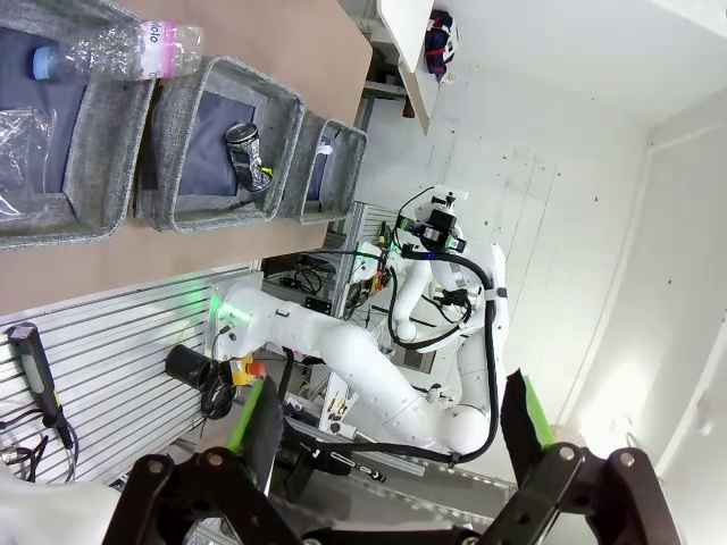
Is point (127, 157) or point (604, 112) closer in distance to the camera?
point (127, 157)

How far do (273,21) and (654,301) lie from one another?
2872 mm

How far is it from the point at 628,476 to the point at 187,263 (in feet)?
2.136

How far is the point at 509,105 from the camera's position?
3.263 metres

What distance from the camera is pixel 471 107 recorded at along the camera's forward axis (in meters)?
3.377

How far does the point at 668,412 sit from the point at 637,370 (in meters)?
0.618

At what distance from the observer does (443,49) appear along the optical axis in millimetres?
2178

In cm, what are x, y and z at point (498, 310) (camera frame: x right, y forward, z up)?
(30.7, 94.2, -7.5)

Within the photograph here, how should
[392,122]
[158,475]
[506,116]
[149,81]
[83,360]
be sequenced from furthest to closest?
[392,122] → [506,116] → [83,360] → [149,81] → [158,475]

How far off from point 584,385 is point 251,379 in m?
3.336

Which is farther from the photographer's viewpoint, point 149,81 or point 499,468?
point 499,468

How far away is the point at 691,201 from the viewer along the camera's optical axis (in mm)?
2058

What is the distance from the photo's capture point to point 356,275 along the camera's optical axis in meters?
2.108

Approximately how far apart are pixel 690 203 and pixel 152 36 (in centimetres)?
289.9

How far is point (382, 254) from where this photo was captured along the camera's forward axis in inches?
83.44

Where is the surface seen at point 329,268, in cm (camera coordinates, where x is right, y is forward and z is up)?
(-23.8, 256.3, 6.3)

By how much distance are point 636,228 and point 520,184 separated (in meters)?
1.109

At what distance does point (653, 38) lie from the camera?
4.989ft

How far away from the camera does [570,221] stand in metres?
3.285

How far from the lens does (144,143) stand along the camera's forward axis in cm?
43.0

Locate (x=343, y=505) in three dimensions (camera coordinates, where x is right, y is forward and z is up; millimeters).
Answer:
(-215, 3229, -1981)

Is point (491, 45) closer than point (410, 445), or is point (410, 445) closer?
point (410, 445)

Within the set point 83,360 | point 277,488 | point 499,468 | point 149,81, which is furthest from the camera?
point 499,468
